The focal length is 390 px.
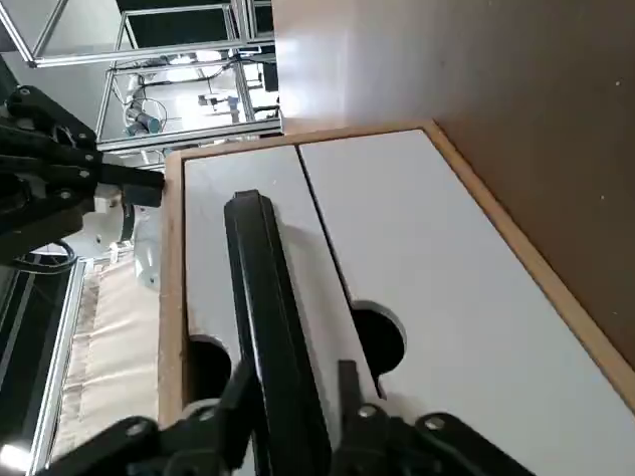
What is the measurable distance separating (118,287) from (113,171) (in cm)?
162.0

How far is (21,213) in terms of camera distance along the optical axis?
0.215 meters

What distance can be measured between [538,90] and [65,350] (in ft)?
5.673

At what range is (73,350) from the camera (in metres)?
1.469

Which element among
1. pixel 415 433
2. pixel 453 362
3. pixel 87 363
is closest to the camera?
pixel 415 433

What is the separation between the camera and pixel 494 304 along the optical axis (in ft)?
0.644

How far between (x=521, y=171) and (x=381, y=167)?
9.0cm

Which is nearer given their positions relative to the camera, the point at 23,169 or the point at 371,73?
the point at 23,169

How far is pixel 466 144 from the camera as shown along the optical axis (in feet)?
0.895

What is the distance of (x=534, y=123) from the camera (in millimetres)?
207

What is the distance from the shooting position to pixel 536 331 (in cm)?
18.6

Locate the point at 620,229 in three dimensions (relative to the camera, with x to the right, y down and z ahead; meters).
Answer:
(0.132, -0.004, 0.167)

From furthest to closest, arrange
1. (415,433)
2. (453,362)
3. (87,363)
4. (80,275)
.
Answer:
(80,275) → (87,363) → (453,362) → (415,433)

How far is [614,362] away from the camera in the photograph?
17.5 cm

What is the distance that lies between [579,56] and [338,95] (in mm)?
439

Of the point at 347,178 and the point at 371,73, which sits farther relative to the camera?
the point at 371,73

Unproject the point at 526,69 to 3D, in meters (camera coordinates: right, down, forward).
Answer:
(0.111, -0.090, 0.205)

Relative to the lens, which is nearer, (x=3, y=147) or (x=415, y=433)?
(x=415, y=433)

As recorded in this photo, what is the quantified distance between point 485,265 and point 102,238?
28.46 inches

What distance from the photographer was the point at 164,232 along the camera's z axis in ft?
0.763

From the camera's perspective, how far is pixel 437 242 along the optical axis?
22.5 centimetres

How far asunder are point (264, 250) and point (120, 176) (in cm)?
13.6

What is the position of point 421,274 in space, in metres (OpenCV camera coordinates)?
(0.056, 0.020, 0.210)
